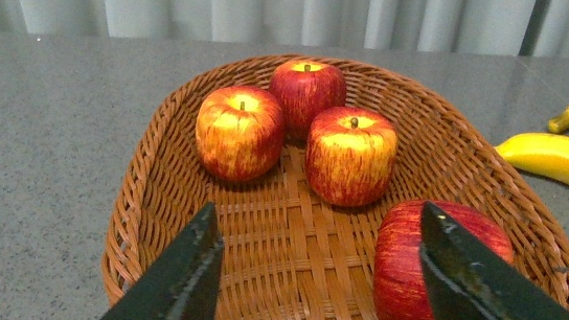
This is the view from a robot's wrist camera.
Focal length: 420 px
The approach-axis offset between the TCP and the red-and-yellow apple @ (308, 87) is 0.229 m.
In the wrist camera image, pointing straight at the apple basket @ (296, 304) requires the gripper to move down.
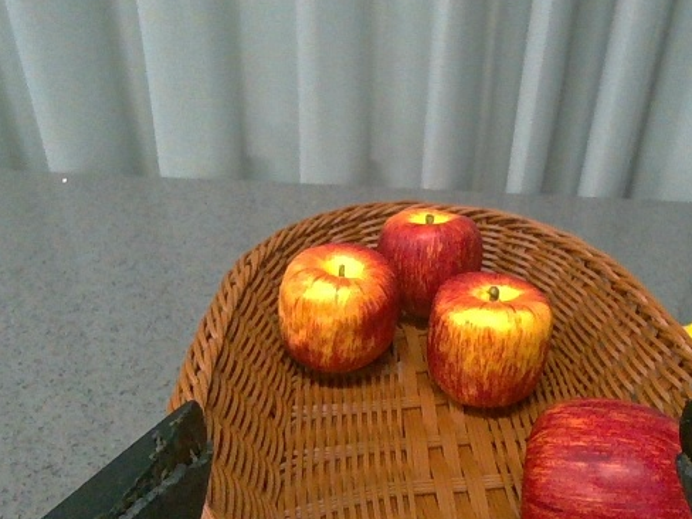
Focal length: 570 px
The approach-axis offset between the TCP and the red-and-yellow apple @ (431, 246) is 0.229 m.
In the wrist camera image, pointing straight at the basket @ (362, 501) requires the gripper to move down.
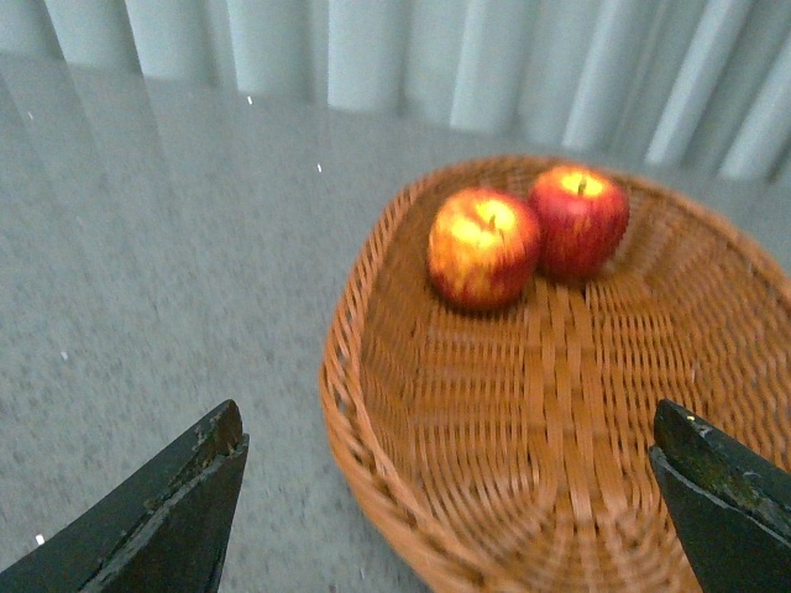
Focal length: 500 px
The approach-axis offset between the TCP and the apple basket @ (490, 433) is 0.104 m.
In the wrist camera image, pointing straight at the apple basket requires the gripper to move down.
